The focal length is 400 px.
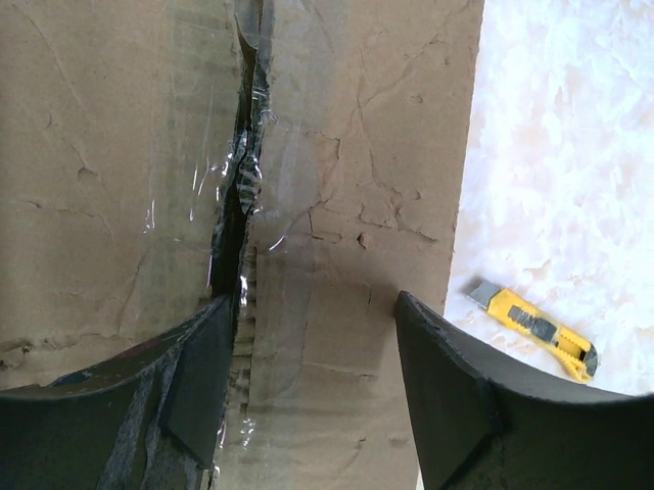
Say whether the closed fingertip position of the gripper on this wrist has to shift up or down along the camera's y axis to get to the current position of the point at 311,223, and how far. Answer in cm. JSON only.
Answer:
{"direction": "up", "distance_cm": 2.9}

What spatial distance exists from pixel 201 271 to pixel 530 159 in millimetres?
265

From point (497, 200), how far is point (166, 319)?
24.6 cm

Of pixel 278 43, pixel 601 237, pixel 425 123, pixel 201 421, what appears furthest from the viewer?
pixel 601 237

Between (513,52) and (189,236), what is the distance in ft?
0.890

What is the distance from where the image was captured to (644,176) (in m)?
0.337

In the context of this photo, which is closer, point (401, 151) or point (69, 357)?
point (69, 357)

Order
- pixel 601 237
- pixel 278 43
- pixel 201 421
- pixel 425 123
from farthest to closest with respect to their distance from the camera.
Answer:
pixel 601 237, pixel 425 123, pixel 278 43, pixel 201 421

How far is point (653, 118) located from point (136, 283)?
414 mm

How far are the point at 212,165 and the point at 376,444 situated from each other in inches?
4.68

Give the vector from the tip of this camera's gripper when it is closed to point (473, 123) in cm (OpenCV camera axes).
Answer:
(10.5, -10.7, 12.7)

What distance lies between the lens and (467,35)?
14.7cm

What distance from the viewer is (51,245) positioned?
0.368ft

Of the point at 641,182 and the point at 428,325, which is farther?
the point at 641,182

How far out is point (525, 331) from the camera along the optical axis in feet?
0.980

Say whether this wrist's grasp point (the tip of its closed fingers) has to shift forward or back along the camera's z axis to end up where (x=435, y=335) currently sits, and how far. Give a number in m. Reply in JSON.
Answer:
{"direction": "back", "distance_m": 0.047}

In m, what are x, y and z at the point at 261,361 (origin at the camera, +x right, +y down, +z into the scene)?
(-0.022, 0.038, 0.136)

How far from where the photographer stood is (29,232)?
0.110 m

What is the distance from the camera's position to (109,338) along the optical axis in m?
0.120

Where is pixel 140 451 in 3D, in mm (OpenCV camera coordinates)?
(-32, 35, 68)

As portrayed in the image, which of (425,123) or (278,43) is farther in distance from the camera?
(425,123)

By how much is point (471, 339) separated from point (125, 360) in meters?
0.081

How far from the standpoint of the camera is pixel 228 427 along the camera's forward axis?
0.134 m

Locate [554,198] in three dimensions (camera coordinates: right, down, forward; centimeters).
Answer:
(17.6, -3.9, 30.7)

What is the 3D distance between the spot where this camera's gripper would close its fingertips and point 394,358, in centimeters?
3.7

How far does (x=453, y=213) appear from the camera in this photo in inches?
6.05

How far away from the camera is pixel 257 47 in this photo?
0.124 meters
